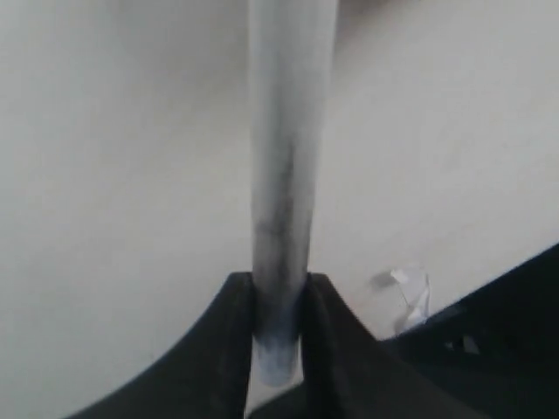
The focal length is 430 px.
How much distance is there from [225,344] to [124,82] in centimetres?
21.8

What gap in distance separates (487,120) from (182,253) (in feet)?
0.66

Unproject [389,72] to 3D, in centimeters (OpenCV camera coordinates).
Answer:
(6.3, -6.6, 24.2)

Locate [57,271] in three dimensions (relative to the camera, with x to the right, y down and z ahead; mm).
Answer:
(-151, 55, 297)

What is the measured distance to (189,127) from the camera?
0.26 m

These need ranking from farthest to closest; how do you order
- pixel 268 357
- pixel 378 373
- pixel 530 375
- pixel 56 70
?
pixel 530 375 → pixel 56 70 → pixel 268 357 → pixel 378 373

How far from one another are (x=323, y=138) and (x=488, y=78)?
3.73 inches

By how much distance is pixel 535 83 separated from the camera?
0.772 feet

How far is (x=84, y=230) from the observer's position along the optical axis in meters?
0.29

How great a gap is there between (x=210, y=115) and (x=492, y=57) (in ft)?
0.53

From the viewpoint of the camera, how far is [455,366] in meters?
0.28

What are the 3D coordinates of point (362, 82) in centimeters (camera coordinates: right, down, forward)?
(4.8, -6.1, 24.5)

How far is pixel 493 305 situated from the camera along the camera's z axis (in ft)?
0.99

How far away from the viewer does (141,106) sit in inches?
10.31

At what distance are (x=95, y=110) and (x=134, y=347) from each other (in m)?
0.17

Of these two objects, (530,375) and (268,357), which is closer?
(268,357)

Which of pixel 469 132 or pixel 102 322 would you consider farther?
pixel 102 322

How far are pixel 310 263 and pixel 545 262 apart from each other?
151 mm

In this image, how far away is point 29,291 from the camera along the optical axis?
11.96 inches

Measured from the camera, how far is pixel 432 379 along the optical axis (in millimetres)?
271

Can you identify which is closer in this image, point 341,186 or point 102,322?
point 341,186

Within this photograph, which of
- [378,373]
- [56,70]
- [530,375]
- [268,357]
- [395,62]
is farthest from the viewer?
[530,375]

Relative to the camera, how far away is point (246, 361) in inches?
3.88
